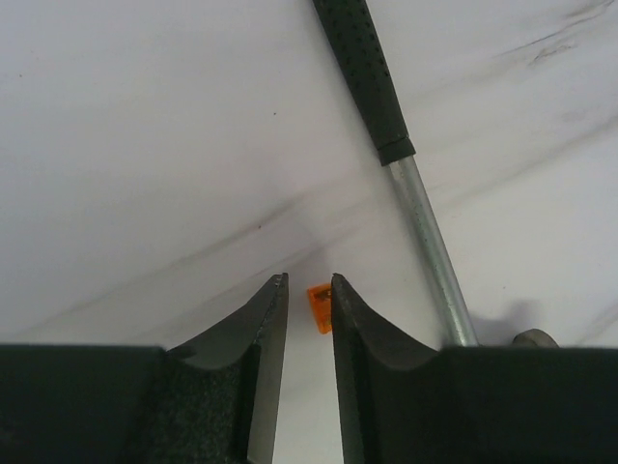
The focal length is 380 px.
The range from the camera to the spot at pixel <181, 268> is 14.1 cm.
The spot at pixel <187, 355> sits 7.2 cm from the camera.
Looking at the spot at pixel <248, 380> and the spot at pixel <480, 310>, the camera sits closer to the spot at pixel <248, 380>.
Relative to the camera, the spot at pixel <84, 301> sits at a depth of 13.3 cm.
